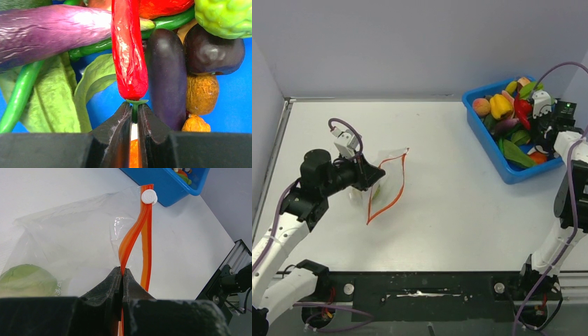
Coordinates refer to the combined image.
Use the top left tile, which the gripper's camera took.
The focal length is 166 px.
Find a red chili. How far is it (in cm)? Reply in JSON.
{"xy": [128, 48], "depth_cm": 12.2}
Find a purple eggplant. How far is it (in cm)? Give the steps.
Pixel: (42, 26)
Endpoints: (39, 7), (45, 58)
Span in pixels = sqrt((45 - 39)^2 + (58 - 7)^2) = 51 px
True span: about 3.9 cm
Distance from the camera = focal length * true span / span in pixels = 166 * 3.9 / 51 = 12.7 cm
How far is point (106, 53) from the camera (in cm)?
20.6
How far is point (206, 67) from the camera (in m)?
0.166
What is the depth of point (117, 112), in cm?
11.5
